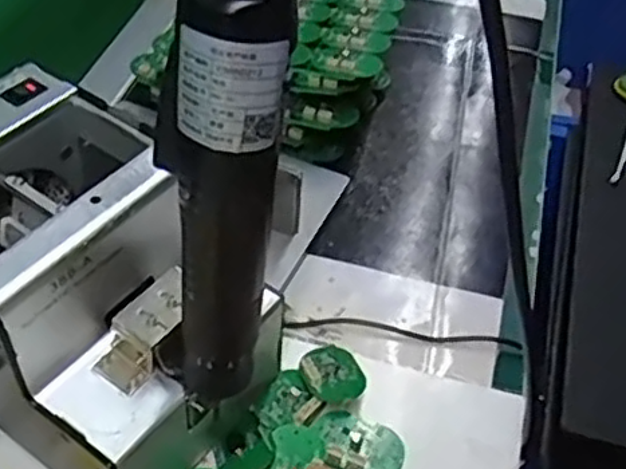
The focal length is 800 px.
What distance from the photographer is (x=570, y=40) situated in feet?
4.009

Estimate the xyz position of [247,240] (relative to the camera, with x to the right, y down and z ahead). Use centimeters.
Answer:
(-2.6, 0.2, 31.5)

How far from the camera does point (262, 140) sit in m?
0.276

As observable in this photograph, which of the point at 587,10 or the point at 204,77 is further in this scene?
the point at 587,10

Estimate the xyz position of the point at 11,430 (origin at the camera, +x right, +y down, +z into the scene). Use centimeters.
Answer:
(-16.6, 10.8, 43.7)

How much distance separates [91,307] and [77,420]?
2.41 inches

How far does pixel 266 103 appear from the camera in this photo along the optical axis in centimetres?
26.7

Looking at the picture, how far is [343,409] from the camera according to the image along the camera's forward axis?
0.459m

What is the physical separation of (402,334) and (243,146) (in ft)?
0.856

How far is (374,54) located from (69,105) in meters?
0.247

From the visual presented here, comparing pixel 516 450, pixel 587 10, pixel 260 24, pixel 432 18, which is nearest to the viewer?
pixel 260 24

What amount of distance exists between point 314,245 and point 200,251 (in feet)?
0.780

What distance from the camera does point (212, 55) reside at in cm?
25.3

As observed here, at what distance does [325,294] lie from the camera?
0.525 meters

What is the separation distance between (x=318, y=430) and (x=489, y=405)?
106 millimetres

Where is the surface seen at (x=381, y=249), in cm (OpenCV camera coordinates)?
(4.8, 1.1, 55.4)

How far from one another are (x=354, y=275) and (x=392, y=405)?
0.337ft

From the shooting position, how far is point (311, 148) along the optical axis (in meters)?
0.609

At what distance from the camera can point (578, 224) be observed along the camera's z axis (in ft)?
2.261

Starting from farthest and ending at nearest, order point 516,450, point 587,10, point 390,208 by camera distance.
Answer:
point 587,10
point 390,208
point 516,450

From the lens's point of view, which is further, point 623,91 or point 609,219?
point 623,91

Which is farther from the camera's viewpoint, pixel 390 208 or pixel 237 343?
pixel 390 208

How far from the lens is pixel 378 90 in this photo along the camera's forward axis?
2.194 ft
